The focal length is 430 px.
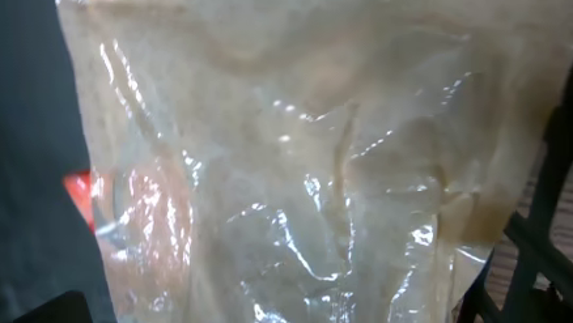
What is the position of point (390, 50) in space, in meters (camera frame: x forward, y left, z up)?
(0.130, -0.032, 0.034)

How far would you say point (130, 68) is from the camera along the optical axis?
153 mm

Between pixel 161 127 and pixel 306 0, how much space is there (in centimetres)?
6.8

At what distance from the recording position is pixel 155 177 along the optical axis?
0.16 meters

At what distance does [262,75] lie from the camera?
0.466 ft

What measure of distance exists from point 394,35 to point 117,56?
0.10 m

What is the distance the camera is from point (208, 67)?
146 millimetres

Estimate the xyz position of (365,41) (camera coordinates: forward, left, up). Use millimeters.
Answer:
(131, -25, 37)

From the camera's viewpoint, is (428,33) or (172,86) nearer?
(428,33)

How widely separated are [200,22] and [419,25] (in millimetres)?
70

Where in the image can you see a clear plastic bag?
(319, 174)

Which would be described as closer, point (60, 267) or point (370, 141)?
point (370, 141)

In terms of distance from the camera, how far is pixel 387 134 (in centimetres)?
13.5

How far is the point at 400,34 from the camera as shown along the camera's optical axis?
12.8 cm

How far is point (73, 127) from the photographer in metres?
0.18

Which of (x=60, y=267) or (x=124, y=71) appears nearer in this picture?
(x=124, y=71)

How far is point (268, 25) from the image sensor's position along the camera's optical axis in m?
0.14
